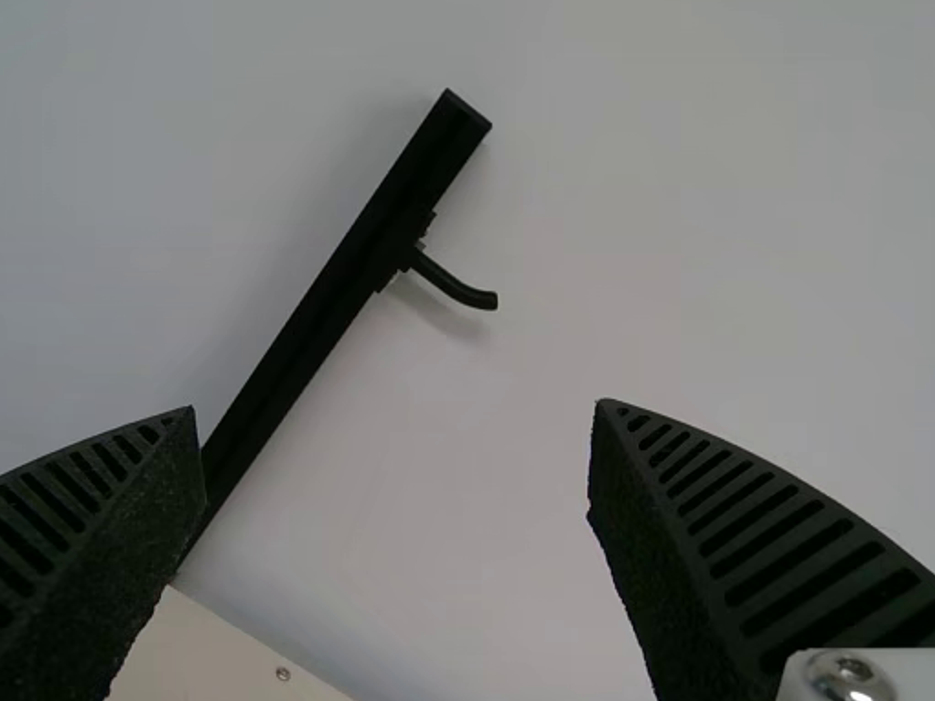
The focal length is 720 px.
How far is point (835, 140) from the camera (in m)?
0.51
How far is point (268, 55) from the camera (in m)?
0.52
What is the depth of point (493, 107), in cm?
51.8
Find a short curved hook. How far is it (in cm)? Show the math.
Location: (454, 288)
Edge pixels: (409, 256), (495, 309)
Apparent span = √((495 - 409)² + (309 - 256)²) = 101 px
True span ≈ 7.5 cm
Depth = focal length · true span / apparent span = 720 · 7.5 / 101 = 53.5 cm
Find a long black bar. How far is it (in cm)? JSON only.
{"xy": [319, 323], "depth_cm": 53.5}
